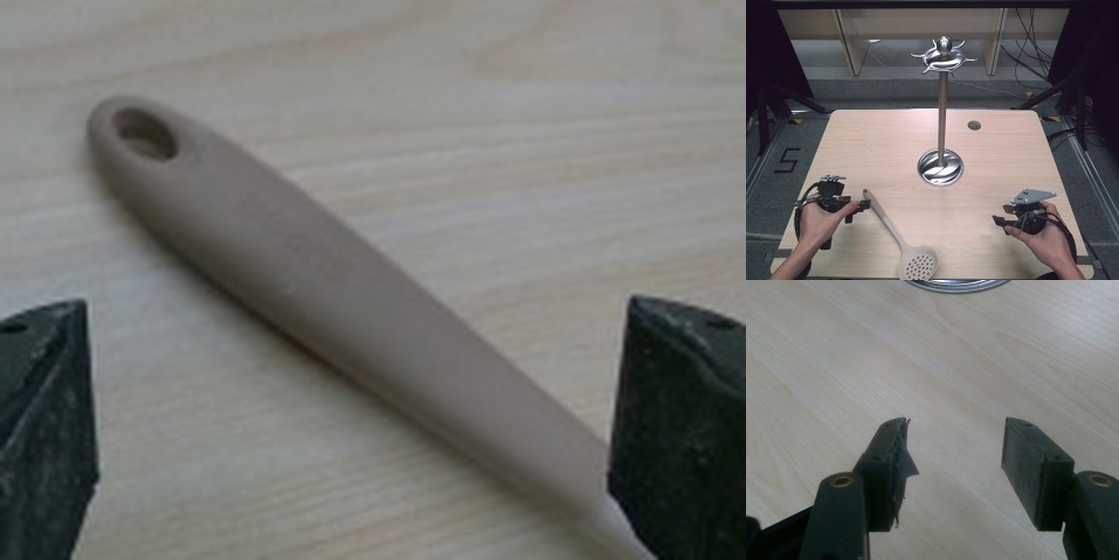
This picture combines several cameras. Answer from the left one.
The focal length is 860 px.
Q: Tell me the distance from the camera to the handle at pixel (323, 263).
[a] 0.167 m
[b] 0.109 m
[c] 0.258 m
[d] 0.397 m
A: a
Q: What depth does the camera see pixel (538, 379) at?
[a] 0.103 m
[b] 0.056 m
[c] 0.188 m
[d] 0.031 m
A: c
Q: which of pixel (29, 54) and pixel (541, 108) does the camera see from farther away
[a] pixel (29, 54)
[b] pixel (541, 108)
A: b
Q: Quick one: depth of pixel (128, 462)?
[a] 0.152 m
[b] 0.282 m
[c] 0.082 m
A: a
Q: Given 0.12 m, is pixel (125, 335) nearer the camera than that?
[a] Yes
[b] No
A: b
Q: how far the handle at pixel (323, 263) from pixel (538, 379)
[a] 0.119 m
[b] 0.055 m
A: b
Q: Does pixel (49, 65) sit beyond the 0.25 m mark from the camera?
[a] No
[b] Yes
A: a
